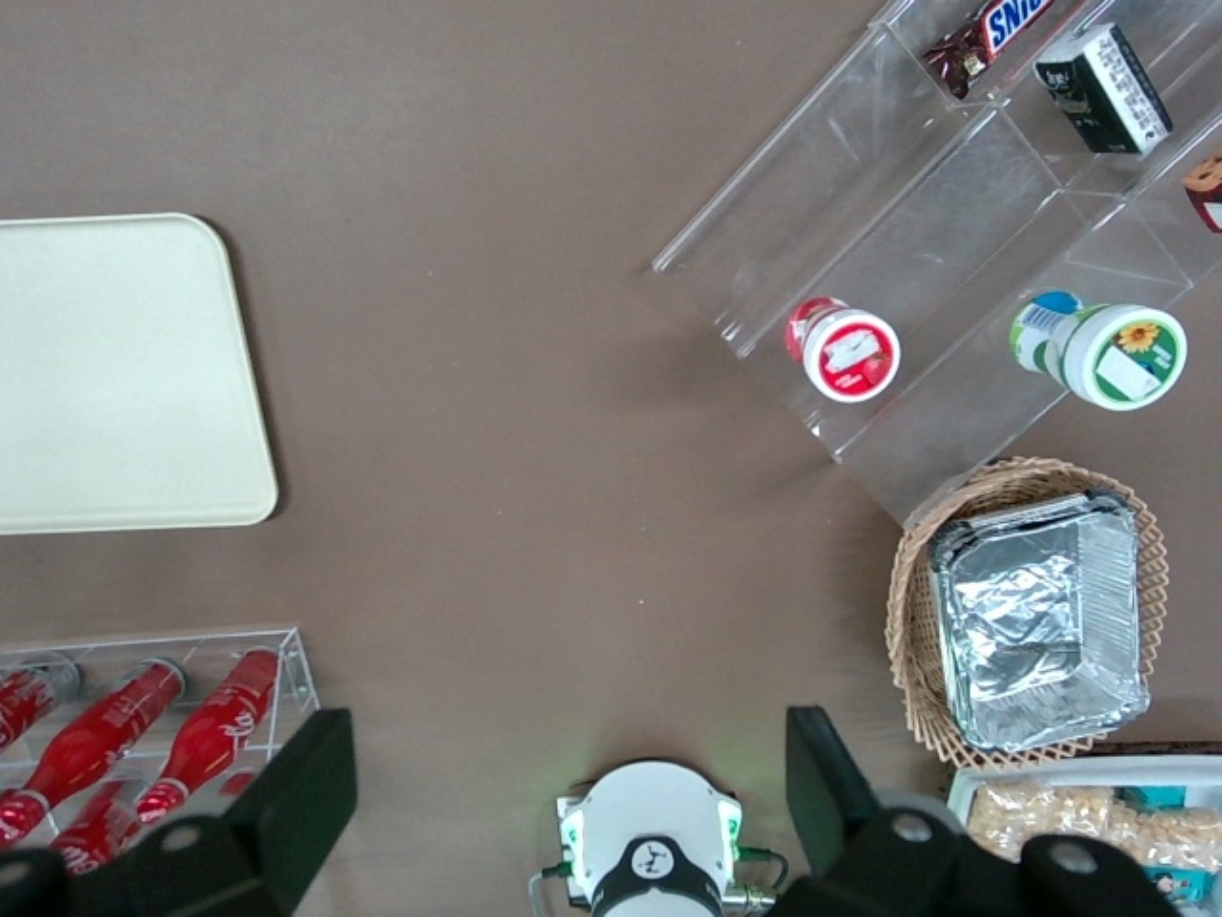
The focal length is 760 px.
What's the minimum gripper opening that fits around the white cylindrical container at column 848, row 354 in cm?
4.8 centimetres
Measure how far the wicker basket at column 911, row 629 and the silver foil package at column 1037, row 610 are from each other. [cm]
Around 10.2 centimetres, point to point.
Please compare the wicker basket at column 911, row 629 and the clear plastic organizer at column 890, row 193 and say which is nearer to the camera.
Should be the clear plastic organizer.
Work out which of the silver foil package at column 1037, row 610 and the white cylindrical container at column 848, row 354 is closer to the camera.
The white cylindrical container is closer to the camera.
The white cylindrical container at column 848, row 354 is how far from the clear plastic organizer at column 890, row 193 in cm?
22.8 centimetres
